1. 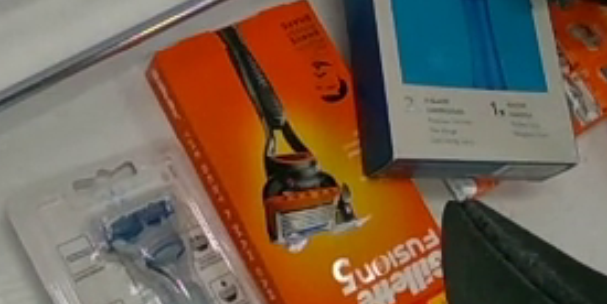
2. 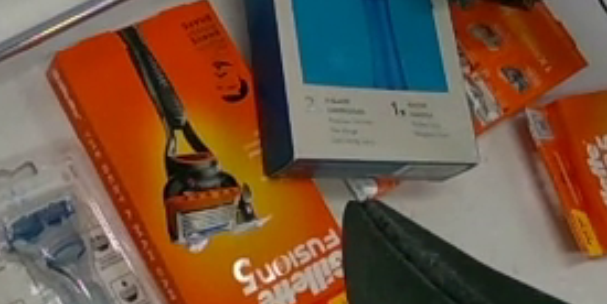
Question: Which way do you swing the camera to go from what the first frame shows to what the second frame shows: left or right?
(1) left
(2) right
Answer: (2) right

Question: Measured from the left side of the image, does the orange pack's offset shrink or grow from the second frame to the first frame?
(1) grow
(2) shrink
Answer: (1) grow

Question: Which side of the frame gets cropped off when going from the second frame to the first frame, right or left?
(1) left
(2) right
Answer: (2) right

